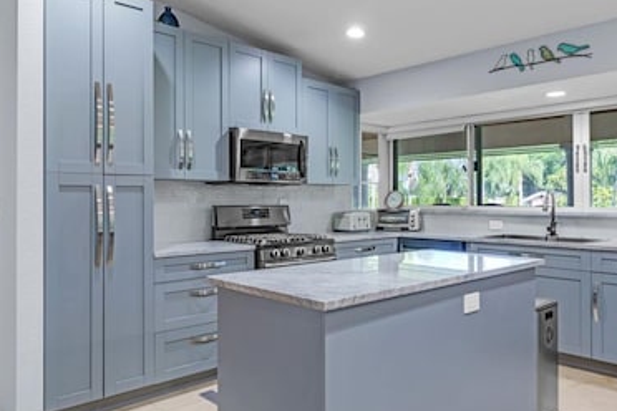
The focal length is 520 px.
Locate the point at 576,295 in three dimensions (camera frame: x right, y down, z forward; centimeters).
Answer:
(189, 64, 372)

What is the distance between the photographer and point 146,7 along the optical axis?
10.1 ft

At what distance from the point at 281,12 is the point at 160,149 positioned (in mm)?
1410

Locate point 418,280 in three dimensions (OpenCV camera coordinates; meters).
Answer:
(0.42, 0.29, 2.01)

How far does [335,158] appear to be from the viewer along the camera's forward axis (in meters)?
4.89

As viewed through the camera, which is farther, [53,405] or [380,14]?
[380,14]

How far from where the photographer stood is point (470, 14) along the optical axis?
145 inches

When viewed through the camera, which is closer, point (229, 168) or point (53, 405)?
point (53, 405)

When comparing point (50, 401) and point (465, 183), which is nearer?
point (50, 401)

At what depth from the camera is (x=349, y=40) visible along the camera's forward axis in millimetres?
4328

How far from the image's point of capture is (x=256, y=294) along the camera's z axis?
1909 millimetres

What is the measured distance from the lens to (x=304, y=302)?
1.71 metres

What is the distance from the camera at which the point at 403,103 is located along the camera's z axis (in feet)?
15.8

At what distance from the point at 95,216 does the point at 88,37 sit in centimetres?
99

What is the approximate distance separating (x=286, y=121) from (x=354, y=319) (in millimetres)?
2807

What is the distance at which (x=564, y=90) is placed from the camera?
4018mm

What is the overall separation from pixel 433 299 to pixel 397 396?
40 centimetres

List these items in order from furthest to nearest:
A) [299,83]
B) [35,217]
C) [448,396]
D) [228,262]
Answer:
[299,83] → [228,262] → [35,217] → [448,396]

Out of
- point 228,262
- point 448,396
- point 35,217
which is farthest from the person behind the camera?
point 228,262

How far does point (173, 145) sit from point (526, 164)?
124 inches

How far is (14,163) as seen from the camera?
254 centimetres

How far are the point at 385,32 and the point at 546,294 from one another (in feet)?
7.69

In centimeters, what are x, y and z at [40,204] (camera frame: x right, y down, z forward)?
(-134, -1, 258)
